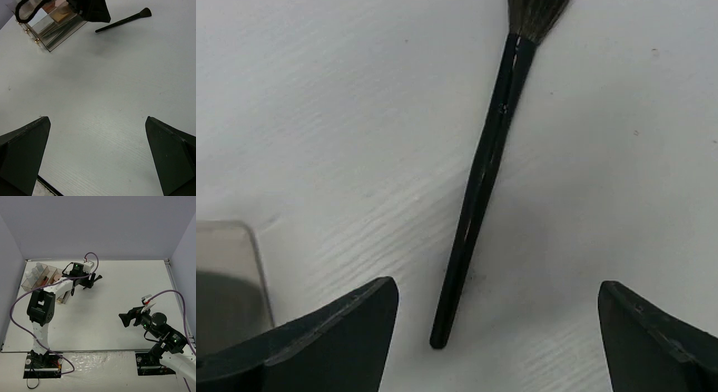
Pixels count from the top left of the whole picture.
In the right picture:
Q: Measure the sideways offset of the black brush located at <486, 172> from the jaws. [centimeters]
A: left 0.7 centimeters
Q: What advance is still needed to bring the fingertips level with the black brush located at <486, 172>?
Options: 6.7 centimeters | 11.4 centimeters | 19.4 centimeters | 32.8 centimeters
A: 6.7 centimeters
